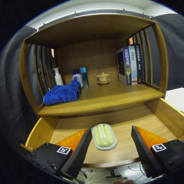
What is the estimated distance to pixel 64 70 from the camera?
0.597 m

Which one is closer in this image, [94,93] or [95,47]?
[94,93]

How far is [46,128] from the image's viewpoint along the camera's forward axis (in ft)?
1.007

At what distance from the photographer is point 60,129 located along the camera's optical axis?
36.0cm

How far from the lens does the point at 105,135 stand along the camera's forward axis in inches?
9.53

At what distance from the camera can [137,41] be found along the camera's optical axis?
13.75 inches

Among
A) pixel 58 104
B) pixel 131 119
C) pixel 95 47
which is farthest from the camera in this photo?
pixel 95 47

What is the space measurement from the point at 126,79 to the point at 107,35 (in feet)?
1.200

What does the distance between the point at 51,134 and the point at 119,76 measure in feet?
1.942

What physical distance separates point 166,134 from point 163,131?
1.02 inches

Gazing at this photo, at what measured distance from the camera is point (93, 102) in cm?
31.9

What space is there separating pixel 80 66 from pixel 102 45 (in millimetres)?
237

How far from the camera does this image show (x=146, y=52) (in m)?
0.322

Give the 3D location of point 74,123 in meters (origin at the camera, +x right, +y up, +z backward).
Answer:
(-0.097, -0.178, -0.397)

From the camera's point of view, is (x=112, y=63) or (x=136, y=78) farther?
(x=112, y=63)

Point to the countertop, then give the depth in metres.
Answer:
(108, 98), 0.325 metres

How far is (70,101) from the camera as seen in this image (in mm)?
372

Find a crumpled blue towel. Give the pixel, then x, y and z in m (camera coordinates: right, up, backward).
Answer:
(62, 93), at (-0.130, -0.007, -0.350)

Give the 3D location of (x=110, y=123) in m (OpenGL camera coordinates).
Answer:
(0.079, -0.160, -0.345)

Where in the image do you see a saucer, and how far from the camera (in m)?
(104, 83), 0.534 m

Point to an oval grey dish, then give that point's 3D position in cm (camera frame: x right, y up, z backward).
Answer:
(104,136), at (3.2, -17.0, -23.8)
